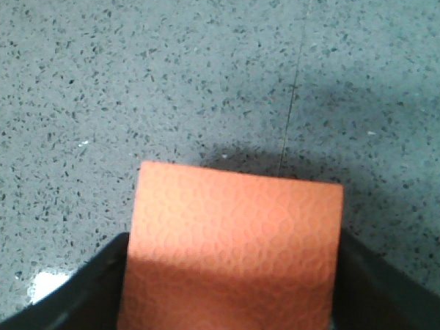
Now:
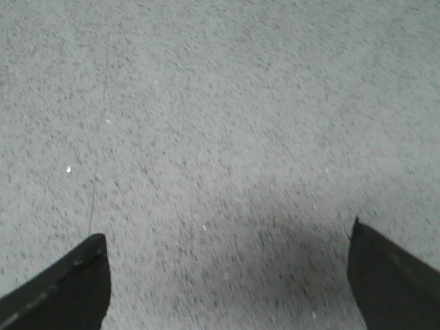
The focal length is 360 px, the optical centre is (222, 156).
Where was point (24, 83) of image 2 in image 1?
[138, 62]
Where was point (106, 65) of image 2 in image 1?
[300, 47]
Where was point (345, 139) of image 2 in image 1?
out of view
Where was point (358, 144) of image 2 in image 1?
out of view
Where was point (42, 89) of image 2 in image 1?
[172, 80]
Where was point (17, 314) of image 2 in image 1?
on the gripper
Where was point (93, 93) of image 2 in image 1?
[268, 109]
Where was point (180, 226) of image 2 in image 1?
out of view
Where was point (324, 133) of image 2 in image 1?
out of view
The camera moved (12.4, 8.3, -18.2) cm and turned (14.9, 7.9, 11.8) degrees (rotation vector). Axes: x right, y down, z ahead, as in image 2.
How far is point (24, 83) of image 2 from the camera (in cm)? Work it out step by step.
In image 1: (138, 62)
Lens distortion: small
Corrected for the turn = (138, 62) rotated by (-14.9, -7.9, -11.8) degrees = (78, 180)
Disparity in y = 180 - 83 = 97 px
Pixels from centre = 180 - 156 = 24 px
Depth = (focal length × move down - pixels from centre × move ahead) / disparity = (360 × 8.3 - 24 × (-18.2)) / 97 = (2988 - (-436.8)) / 97 = 3424.8 / 97 = 35.3 cm
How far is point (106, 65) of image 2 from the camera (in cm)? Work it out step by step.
In image 1: (300, 47)
Lens distortion: small
Corrected for the turn = (300, 47) rotated by (-14.9, -7.9, -11.8) degrees = (234, 137)
Disparity in x = 234 - 106 = 128 px
Pixels from centre = 234 - 222 = 12 px
Depth = (focal length × move right - pixels from centre × move ahead) / disparity = (360 × 12.4 - 12 × (-18.2)) / 128 = (4464 - (-218.4)) / 128 = 4682.4 / 128 = 36.6 cm
